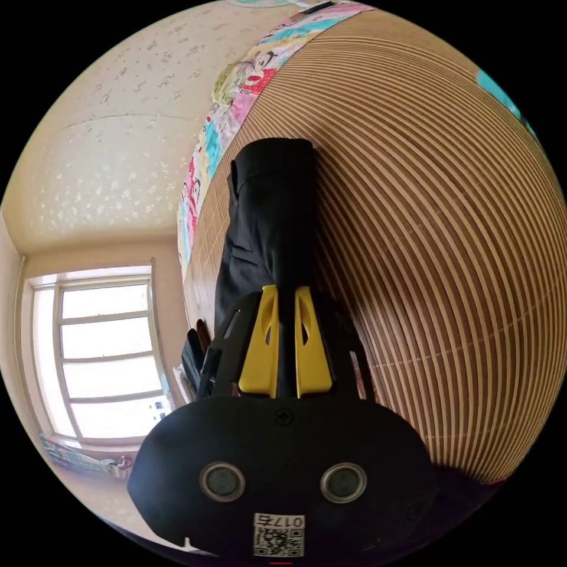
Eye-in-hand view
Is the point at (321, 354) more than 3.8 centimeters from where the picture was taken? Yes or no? yes
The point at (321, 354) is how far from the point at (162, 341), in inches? Estimated: 70.6 inches.
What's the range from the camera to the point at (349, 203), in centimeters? I'd say 15.1 centimeters.
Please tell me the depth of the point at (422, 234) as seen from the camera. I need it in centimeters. Roughly 10.3 centimeters from the viewpoint.
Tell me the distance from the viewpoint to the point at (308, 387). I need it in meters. Maybe 0.059 meters.
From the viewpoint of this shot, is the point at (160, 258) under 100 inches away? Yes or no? yes
